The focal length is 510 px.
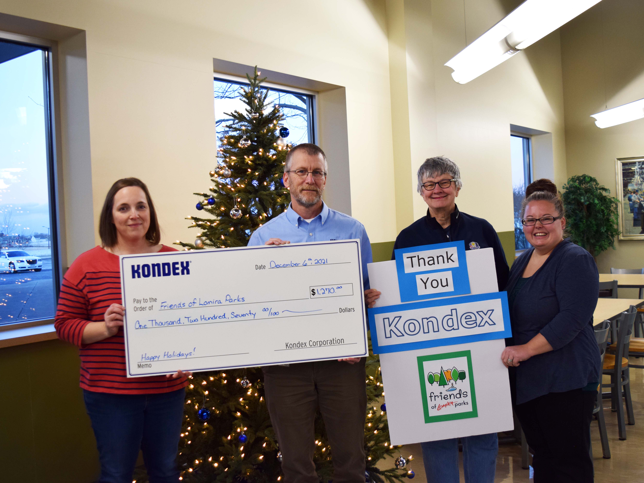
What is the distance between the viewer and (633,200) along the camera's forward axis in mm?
8060

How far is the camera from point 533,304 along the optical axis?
1.91 m

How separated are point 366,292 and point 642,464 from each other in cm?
242

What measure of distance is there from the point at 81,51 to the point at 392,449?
9.36ft

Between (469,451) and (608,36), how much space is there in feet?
27.6

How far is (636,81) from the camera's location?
25.7 feet

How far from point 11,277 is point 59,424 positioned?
2.92 ft

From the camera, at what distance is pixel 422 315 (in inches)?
77.5

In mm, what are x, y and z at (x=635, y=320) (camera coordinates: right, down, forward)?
(3404, 856, 5411)

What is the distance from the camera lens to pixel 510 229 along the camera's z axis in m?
6.88

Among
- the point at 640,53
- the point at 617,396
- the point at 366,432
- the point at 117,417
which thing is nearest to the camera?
the point at 117,417

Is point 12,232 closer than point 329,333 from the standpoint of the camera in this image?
No

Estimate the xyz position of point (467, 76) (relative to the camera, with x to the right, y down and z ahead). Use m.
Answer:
(1.38, -1.57, 4.77)

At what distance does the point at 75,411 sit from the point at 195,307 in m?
1.62

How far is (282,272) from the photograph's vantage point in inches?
73.6

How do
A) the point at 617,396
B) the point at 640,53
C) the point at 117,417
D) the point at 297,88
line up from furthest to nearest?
1. the point at 640,53
2. the point at 297,88
3. the point at 617,396
4. the point at 117,417

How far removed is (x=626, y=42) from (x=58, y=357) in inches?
352

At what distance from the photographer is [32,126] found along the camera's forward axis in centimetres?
308

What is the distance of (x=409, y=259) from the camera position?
1965 millimetres

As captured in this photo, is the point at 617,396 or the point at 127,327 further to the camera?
the point at 617,396

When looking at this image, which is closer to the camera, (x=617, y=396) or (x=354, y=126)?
(x=617, y=396)

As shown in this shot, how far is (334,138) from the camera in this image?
15.7 ft

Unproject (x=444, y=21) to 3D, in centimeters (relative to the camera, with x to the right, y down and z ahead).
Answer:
(147, -264, 603)
